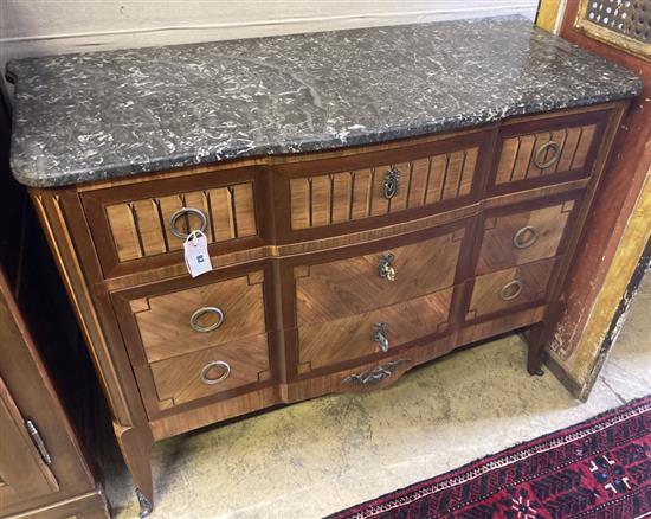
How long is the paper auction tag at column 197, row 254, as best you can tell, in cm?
7.5 cm.
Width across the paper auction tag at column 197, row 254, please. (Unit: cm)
3.8 cm.
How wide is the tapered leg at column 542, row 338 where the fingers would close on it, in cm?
5.0 cm.
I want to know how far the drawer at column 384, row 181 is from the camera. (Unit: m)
1.575 m.
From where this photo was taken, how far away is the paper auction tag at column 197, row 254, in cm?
151.7 cm.
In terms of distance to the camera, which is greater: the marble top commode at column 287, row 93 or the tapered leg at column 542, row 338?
The tapered leg.
